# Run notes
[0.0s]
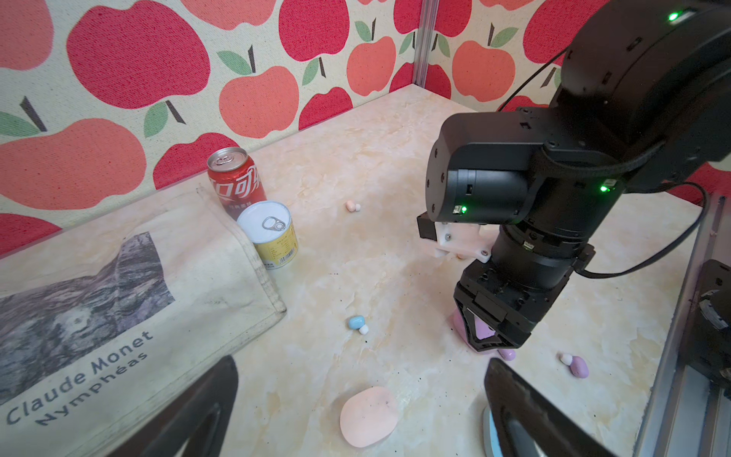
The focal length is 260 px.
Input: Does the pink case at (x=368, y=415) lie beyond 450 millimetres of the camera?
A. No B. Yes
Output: A. No
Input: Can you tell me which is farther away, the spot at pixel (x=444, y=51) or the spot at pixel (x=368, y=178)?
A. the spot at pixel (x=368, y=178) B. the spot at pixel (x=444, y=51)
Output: B. the spot at pixel (x=444, y=51)
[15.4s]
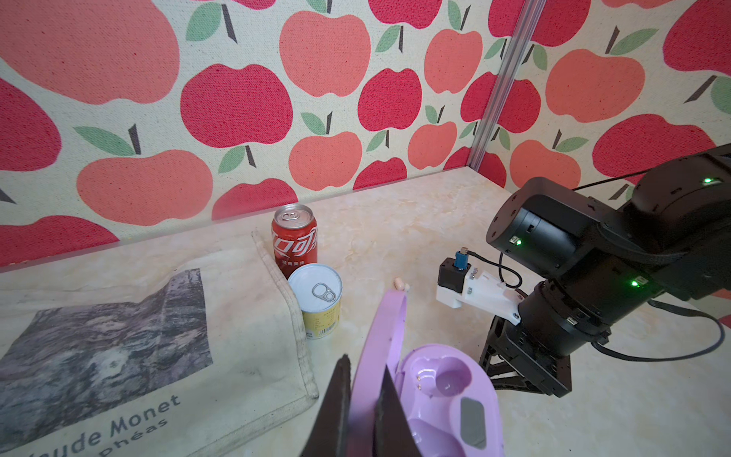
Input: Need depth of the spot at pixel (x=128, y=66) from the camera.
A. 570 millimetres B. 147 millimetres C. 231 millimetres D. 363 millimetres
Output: D. 363 millimetres
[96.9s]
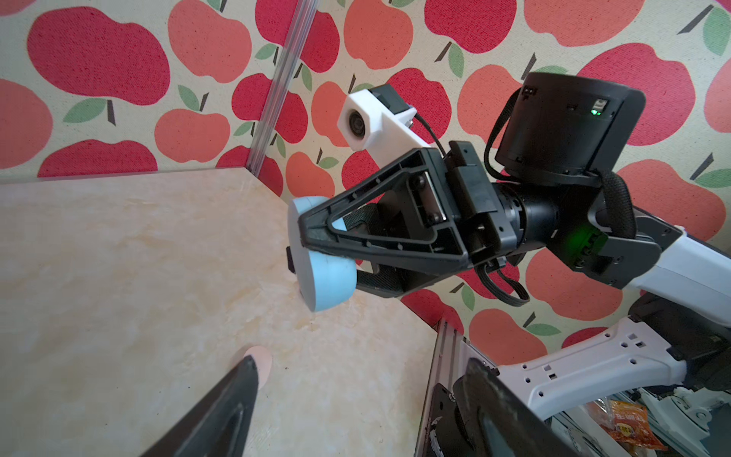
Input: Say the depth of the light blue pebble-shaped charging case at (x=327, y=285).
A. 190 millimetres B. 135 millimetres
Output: B. 135 millimetres
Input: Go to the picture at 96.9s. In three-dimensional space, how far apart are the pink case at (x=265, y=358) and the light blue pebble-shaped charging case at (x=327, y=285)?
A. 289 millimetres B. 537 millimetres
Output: A. 289 millimetres
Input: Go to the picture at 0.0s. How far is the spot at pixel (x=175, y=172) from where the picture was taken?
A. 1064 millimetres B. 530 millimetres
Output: B. 530 millimetres
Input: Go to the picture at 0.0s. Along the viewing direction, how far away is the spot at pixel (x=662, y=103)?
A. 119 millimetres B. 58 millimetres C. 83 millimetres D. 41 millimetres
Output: A. 119 millimetres
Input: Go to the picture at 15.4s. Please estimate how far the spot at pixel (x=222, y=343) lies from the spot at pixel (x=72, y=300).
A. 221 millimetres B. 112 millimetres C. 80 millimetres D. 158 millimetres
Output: A. 221 millimetres
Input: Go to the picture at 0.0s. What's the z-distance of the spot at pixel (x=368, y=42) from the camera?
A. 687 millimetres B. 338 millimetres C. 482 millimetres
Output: A. 687 millimetres
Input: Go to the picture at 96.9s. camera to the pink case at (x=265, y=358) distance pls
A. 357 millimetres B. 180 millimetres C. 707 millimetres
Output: A. 357 millimetres
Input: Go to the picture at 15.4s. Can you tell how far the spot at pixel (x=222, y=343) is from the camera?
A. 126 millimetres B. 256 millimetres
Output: B. 256 millimetres
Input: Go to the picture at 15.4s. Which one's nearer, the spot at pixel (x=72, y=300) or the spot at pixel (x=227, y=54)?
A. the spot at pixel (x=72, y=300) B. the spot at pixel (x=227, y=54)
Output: A. the spot at pixel (x=72, y=300)
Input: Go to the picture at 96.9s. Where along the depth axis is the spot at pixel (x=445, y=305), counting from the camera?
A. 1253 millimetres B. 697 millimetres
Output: B. 697 millimetres
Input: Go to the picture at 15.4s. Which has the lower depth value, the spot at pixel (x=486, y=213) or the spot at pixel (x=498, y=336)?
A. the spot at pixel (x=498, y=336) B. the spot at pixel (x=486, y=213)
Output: A. the spot at pixel (x=498, y=336)
